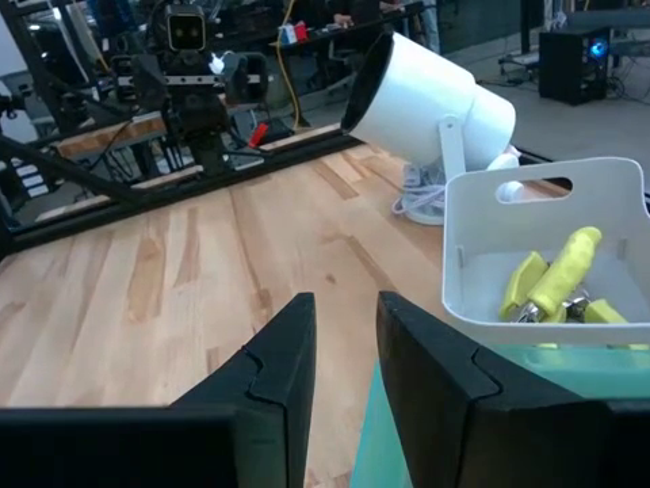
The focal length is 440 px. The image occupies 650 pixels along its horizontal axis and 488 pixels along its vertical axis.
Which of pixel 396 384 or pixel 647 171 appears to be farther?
pixel 647 171

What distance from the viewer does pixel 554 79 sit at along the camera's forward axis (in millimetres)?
3387

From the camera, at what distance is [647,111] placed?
2.893 meters

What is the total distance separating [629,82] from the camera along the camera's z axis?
10.553ft

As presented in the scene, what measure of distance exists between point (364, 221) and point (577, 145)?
267.7 centimetres

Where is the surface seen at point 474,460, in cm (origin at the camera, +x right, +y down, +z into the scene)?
(2.0, 3.0, 6.1)

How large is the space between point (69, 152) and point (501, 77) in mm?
4000

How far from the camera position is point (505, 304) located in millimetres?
317

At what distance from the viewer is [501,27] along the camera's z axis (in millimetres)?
4896

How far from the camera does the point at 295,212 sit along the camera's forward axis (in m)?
0.590

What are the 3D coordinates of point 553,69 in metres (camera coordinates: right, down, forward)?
(1.735, -1.325, 3.375)

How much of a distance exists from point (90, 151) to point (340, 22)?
11.301 feet

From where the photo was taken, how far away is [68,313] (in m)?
0.485

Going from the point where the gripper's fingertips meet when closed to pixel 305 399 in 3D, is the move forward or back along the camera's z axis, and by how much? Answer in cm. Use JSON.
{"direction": "back", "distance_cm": 3.1}

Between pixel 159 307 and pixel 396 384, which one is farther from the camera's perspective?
pixel 159 307

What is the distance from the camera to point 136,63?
50.1 centimetres

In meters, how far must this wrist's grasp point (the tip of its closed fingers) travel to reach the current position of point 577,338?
0.156

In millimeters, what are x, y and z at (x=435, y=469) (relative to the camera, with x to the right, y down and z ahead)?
(18, 38, 74)

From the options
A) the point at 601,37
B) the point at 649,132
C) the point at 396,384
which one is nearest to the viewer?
the point at 396,384

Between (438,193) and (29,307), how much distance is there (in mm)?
493

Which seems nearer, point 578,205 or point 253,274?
point 578,205

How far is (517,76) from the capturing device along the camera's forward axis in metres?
4.138

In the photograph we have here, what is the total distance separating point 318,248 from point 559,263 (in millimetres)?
254

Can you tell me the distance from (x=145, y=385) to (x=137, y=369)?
27mm

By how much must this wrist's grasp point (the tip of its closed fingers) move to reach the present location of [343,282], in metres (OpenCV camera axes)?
(0.010, 0.019, 0.314)

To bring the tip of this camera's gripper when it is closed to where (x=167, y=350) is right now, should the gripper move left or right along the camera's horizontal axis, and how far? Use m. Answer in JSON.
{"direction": "left", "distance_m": 0.149}

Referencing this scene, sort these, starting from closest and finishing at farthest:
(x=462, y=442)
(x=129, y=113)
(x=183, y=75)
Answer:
(x=462, y=442)
(x=183, y=75)
(x=129, y=113)
